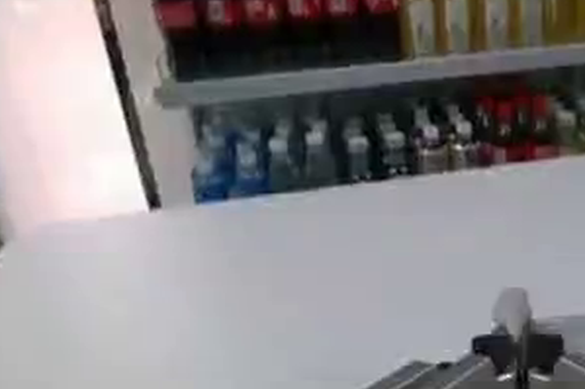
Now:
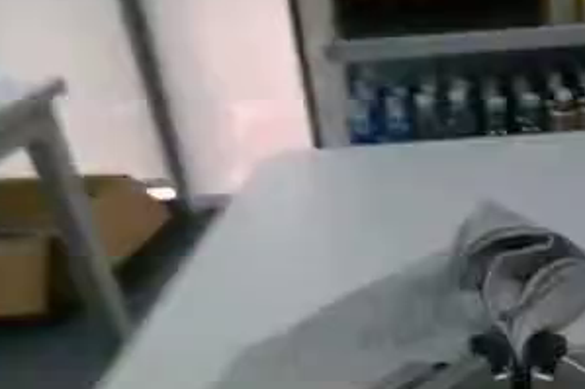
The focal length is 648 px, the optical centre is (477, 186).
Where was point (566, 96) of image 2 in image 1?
[434, 133]
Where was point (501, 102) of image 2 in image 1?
[365, 143]
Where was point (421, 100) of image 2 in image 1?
[275, 145]
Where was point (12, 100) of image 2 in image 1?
out of view
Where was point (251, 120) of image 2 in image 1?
[85, 177]
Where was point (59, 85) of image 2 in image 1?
out of view
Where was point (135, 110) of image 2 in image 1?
out of view
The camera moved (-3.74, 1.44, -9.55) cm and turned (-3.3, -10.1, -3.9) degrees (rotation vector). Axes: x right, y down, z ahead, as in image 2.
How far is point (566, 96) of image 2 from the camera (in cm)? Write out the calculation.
In image 1: (434, 133)
Lens distortion: small
Without the rotation = (434, 133) rotated by (3.3, 10.1, 3.9) degrees = (554, 96)
Disparity in x = 554 - 566 = -12 px
Pixels from centre = 554 - 477 = 77 px
Depth = (focal length × move right - pixels from centre × move ahead) / disparity = (648 × (-3.74) - 77 × (-9.55)) / (-12) = (-2423.52 - (-735.35)) / (-12) = -1688.17 / (-12) = 140.7 cm
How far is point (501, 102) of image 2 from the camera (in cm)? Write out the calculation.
In image 1: (365, 143)
Lens distortion: small
Without the rotation = (365, 143) rotated by (3.3, 10.1, 3.9) degrees = (484, 103)
Disparity in x = 484 - 501 = -17 px
Pixels from centre = 484 - 477 = 7 px
Depth = (focal length × move right - pixels from centre × move ahead) / disparity = (648 × (-3.74) - 7 × (-9.55)) / (-17) = (-2423.52 - (-66.85)) / (-17) = -2356.67 / (-17) = 138.6 cm
